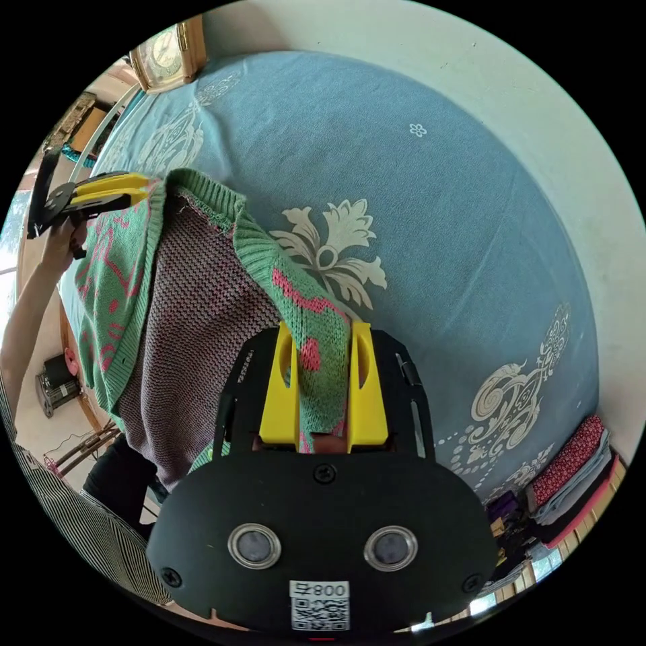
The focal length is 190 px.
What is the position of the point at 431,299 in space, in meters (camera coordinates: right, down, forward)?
(0.113, -0.030, 0.182)

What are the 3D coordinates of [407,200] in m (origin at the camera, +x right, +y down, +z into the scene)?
(0.086, -0.134, 0.161)

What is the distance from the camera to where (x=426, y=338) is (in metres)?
0.191

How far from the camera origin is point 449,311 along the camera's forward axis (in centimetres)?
18.2

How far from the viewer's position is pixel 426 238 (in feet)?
0.552

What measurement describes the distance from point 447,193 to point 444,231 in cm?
4.9

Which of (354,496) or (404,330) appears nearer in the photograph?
(354,496)

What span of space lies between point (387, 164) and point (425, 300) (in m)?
0.156

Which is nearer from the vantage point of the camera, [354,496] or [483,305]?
[354,496]

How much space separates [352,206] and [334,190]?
0.026 metres

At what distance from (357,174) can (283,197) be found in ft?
0.275

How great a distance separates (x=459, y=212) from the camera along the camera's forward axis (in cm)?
15.5

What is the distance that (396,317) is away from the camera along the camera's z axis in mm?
190

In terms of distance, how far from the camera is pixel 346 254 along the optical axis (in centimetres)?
18.2

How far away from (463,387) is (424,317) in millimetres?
116

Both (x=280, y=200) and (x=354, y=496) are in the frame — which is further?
(x=280, y=200)

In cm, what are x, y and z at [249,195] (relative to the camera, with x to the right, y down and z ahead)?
(-8.7, -15.2, 17.5)

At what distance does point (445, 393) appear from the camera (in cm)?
20.3

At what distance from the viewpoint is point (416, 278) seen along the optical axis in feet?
0.587

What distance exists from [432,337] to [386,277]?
3.32 inches

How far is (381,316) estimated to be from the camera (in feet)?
0.628
